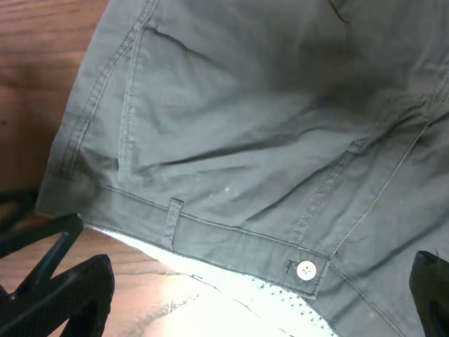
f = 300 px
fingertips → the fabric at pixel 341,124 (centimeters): 18
